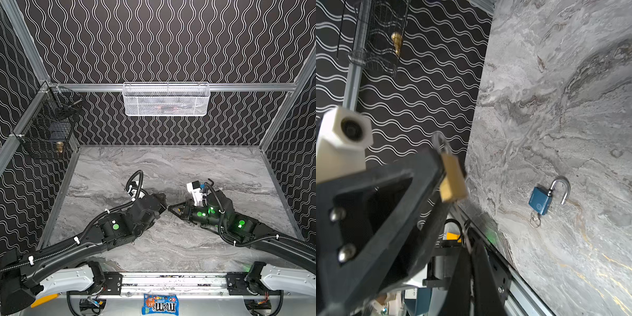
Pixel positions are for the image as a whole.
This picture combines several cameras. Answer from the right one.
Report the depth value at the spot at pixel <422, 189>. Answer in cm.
approximately 9.3 cm
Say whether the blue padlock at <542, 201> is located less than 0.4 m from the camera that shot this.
yep
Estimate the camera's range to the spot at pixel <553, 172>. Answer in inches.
approximately 12.6 in
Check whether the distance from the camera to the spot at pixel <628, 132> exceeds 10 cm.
yep
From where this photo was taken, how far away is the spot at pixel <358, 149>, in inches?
approximately 6.1 in
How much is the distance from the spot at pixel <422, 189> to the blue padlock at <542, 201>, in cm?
approximately 27.4 cm
